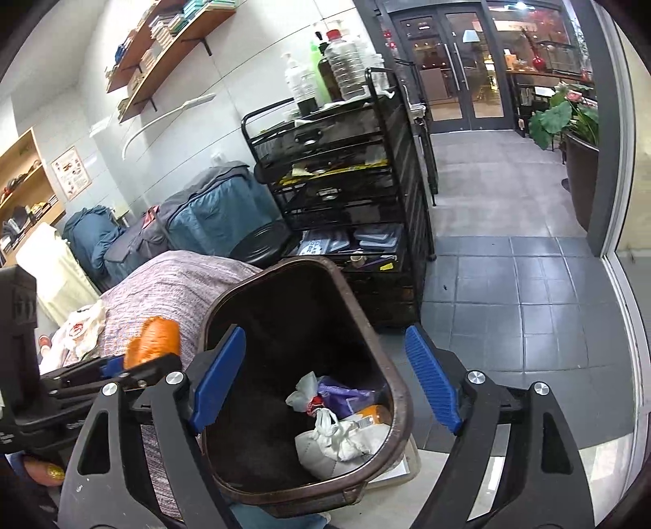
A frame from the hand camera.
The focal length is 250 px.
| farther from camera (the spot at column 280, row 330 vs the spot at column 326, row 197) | the spot at column 326, row 197 |
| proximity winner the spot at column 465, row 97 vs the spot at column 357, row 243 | the spot at column 357, row 243 |
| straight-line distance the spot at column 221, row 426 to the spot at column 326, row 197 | 0.52 m |
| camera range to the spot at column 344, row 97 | 0.46 m |
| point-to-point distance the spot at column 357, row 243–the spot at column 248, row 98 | 0.89 m |
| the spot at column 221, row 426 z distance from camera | 0.23 m |
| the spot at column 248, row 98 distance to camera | 0.95 m |
